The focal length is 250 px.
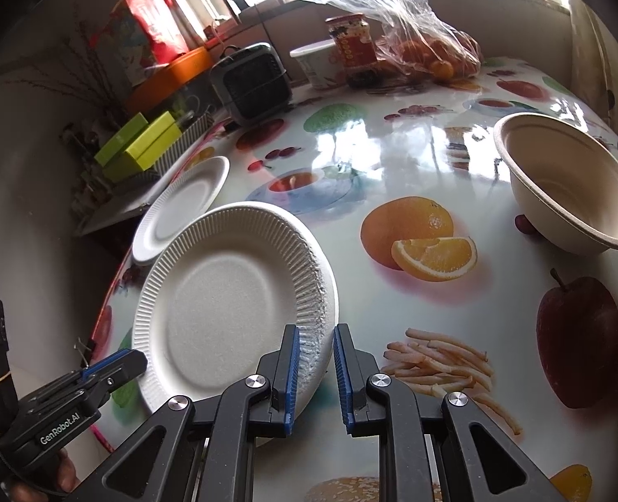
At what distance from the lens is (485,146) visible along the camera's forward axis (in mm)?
181

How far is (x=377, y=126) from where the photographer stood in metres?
0.254

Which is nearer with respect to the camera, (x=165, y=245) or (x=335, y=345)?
(x=335, y=345)

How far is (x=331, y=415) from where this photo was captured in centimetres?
11.0

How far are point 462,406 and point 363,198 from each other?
0.162 metres

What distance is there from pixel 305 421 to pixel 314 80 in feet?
1.633

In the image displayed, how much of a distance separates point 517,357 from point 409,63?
417 mm

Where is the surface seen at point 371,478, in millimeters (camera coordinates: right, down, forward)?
(30, 109, 82)

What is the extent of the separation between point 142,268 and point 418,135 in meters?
0.350

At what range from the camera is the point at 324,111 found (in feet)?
1.068

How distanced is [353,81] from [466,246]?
1.152 feet

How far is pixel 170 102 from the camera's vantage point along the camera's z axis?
530 mm

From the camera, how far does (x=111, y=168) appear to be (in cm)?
49.9

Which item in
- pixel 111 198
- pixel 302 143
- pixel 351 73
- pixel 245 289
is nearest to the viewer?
pixel 245 289

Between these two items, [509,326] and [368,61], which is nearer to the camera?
[509,326]

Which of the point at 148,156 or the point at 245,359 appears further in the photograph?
the point at 148,156

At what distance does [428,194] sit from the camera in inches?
6.75

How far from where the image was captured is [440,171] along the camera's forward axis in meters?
0.181

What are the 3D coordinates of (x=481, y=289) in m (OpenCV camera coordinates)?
(0.098, 0.020, 0.118)

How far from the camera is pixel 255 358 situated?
13.7cm

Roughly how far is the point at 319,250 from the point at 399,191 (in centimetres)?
8.8

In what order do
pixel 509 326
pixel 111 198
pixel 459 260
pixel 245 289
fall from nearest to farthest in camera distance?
pixel 509 326 < pixel 459 260 < pixel 245 289 < pixel 111 198

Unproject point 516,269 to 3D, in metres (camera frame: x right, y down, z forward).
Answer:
(0.125, 0.009, 0.115)
